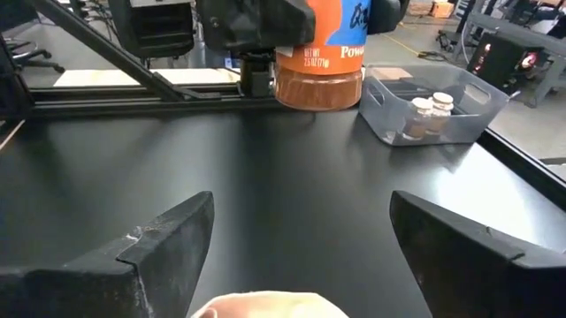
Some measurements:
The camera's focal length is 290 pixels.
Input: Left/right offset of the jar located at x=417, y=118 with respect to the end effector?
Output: 193 mm right
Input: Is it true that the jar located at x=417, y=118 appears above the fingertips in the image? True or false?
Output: true
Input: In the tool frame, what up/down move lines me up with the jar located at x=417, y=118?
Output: 43 mm down
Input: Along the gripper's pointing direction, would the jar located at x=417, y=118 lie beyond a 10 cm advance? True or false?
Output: true
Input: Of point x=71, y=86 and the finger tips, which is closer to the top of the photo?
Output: point x=71, y=86
